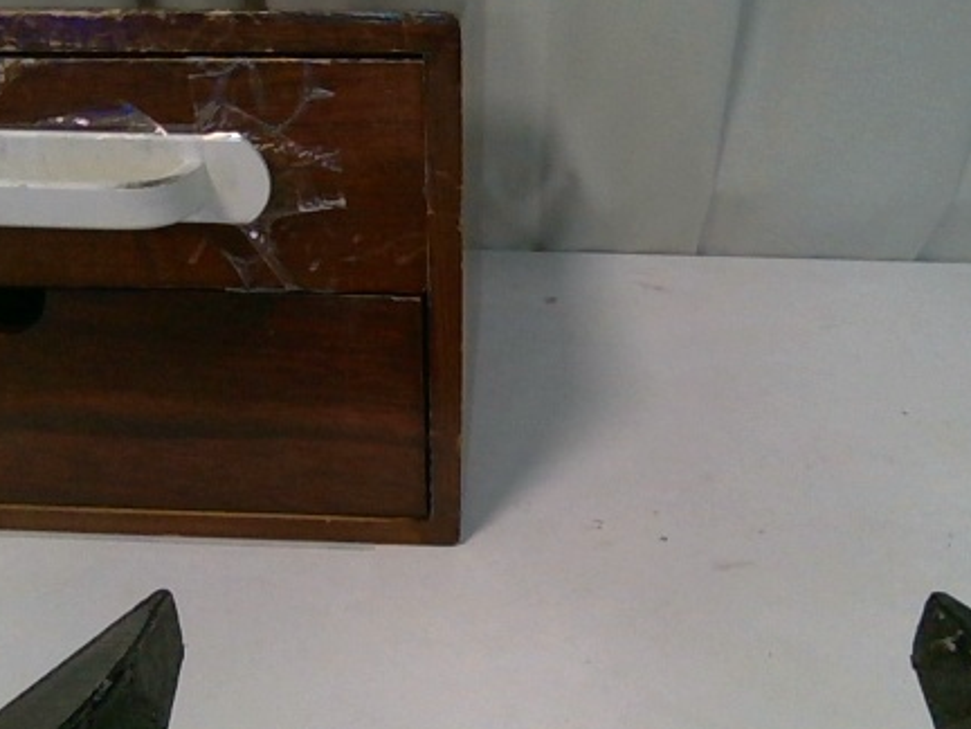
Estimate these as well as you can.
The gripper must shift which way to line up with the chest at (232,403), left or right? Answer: left
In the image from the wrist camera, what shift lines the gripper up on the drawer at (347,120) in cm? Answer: 4.5 cm left, 0.6 cm up
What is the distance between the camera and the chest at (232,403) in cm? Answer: 35.4 cm
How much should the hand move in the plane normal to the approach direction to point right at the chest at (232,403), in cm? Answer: 9.8 cm left, 10.4 cm down
